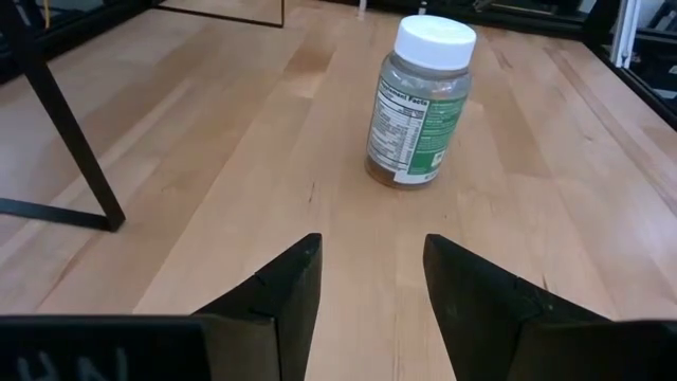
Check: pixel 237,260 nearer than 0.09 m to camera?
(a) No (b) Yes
(a)
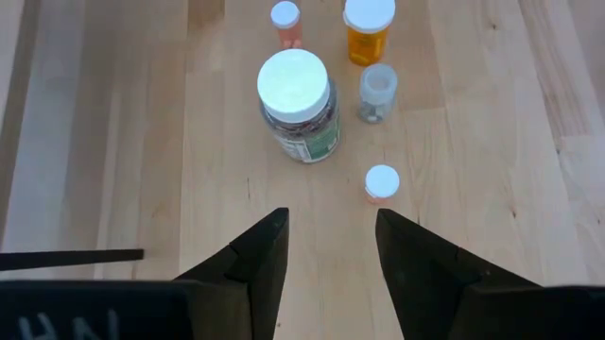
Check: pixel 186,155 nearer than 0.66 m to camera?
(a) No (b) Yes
(b)
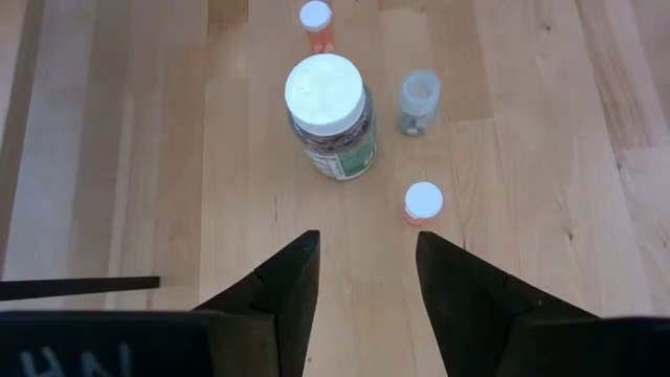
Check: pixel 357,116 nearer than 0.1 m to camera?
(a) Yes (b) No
(b)
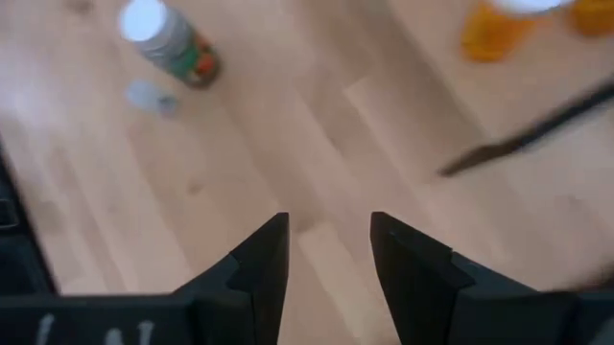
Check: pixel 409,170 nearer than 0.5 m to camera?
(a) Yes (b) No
(a)
